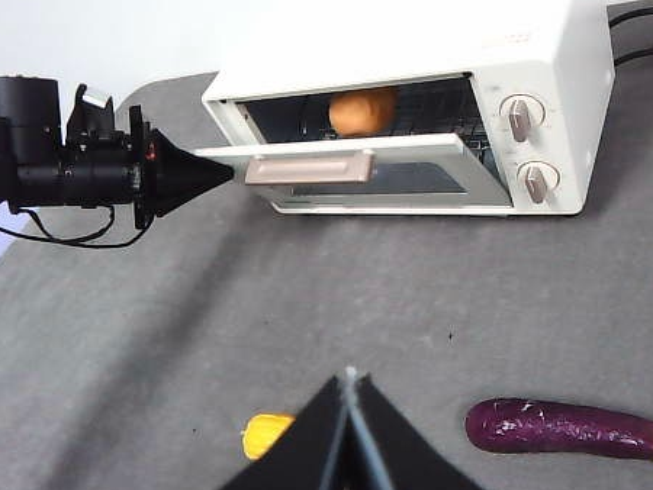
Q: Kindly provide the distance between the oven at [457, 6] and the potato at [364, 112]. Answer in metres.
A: Around 0.13 m.
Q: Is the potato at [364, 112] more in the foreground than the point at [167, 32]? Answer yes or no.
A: yes
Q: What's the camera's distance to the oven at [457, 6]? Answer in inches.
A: Its depth is about 23 in.
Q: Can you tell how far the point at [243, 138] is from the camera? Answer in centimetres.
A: Depth: 72 cm.
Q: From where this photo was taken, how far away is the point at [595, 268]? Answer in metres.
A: Estimated at 0.59 m.
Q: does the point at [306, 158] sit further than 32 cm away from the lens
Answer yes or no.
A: yes
